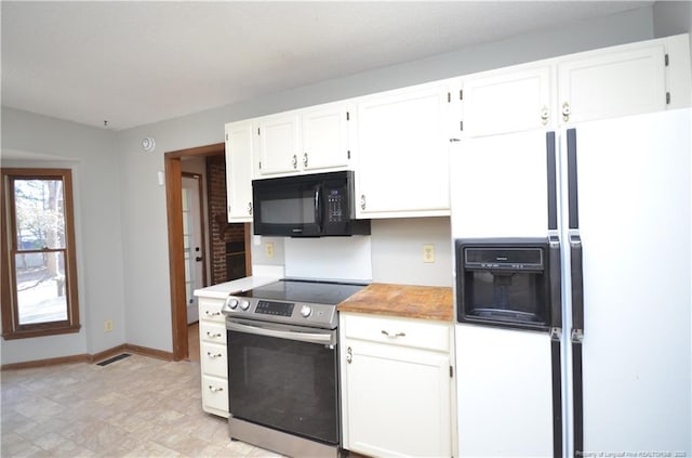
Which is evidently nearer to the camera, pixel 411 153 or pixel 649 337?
pixel 649 337

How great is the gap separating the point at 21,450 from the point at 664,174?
3.76m

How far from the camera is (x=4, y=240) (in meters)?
3.23

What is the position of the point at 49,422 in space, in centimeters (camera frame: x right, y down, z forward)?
(-220, 144, 238)

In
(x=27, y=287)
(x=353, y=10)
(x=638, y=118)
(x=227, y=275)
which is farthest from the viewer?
(x=227, y=275)

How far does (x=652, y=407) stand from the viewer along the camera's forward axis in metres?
1.21

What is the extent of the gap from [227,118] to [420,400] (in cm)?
277

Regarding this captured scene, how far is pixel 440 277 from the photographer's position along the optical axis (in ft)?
7.22

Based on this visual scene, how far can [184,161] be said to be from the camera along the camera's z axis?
14.5ft

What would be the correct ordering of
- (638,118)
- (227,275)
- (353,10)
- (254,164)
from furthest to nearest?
(227,275) > (254,164) > (353,10) > (638,118)

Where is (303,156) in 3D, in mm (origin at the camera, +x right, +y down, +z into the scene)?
(-299, -507, 2242)

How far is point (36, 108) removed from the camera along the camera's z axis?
9.64ft

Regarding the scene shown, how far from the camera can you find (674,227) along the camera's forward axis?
1178 mm

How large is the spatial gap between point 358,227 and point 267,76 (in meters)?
1.36

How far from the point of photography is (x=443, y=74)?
218 cm

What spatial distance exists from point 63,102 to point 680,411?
14.5ft

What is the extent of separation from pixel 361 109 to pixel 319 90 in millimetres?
705

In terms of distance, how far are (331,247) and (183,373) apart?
2.03 meters

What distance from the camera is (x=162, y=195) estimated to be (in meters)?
3.40

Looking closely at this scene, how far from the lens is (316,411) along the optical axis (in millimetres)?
1852

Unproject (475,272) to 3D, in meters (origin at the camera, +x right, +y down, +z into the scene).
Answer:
(0.60, 0.20, 1.49)

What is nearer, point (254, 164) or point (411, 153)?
point (411, 153)
